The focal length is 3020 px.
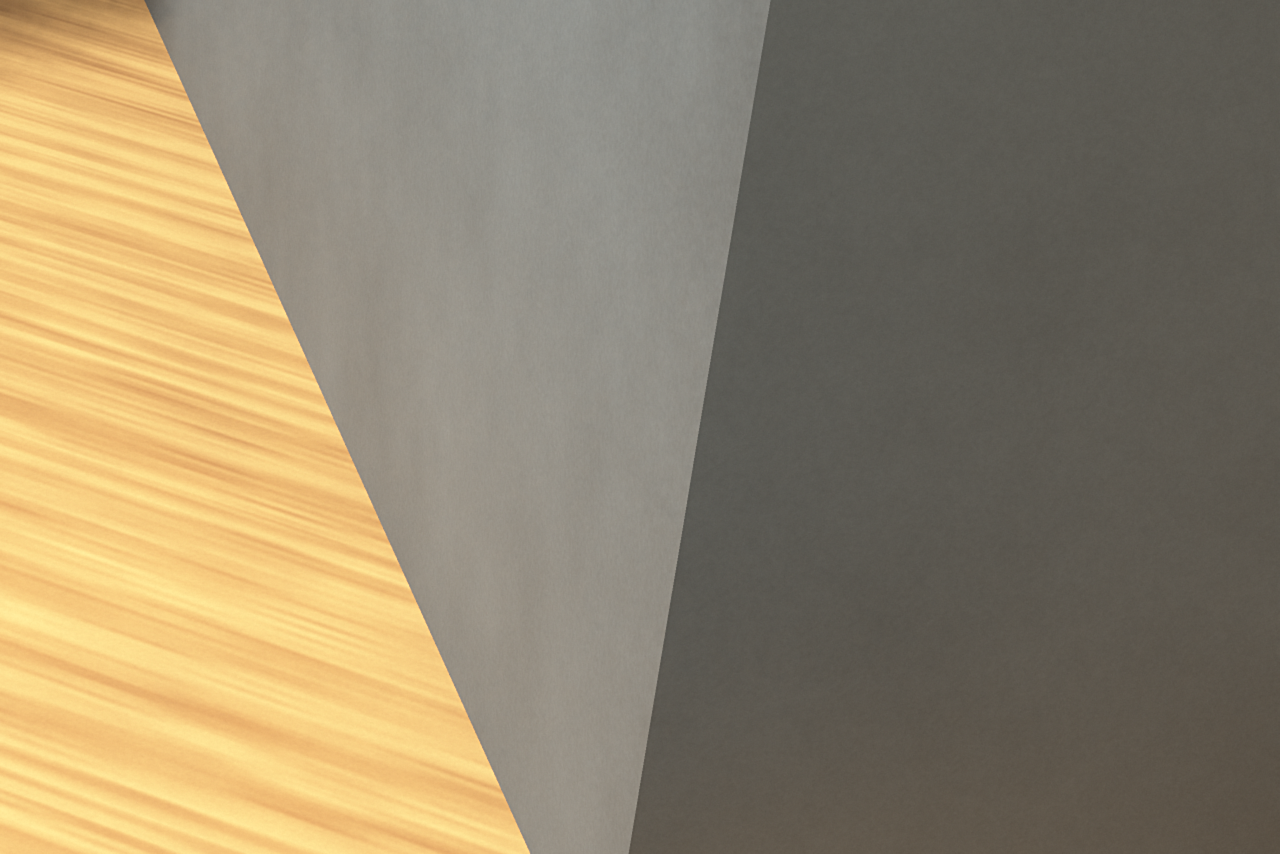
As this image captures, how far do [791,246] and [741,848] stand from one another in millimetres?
88

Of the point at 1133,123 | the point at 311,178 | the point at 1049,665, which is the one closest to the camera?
the point at 1133,123

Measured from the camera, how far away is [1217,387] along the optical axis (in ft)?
1.26

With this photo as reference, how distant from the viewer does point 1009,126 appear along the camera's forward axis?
0.35 metres

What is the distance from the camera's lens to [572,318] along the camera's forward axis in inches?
16.00

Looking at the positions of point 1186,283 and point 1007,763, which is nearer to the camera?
point 1186,283

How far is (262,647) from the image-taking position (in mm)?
470

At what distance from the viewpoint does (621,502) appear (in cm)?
39.0

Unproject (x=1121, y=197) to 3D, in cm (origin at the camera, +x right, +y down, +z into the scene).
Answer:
(5.8, -2.8, 36.4)

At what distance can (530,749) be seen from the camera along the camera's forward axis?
0.43 metres

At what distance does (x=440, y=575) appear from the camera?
0.47 meters

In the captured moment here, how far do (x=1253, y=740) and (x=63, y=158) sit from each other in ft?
0.99

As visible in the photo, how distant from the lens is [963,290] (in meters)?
0.36

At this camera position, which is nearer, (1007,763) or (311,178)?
(1007,763)

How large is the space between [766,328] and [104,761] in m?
0.14

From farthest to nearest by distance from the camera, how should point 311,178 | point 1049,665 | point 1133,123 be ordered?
1. point 311,178
2. point 1049,665
3. point 1133,123

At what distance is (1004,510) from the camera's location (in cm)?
38.2

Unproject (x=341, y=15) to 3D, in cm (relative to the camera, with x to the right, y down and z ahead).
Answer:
(-5.2, -7.1, 52.2)

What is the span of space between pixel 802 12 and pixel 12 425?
0.23 meters

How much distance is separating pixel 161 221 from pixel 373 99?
108 millimetres

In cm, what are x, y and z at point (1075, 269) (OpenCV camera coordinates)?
(5.3, -1.9, 36.7)

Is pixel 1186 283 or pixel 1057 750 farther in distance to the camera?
pixel 1057 750
